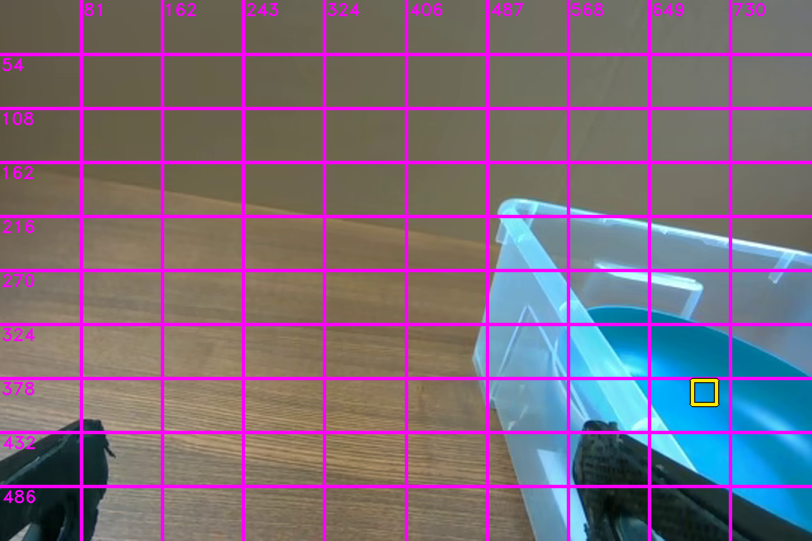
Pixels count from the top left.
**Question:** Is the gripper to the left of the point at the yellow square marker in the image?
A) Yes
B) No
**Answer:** A)

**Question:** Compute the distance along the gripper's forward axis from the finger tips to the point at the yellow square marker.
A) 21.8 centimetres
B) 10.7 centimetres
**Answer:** A)

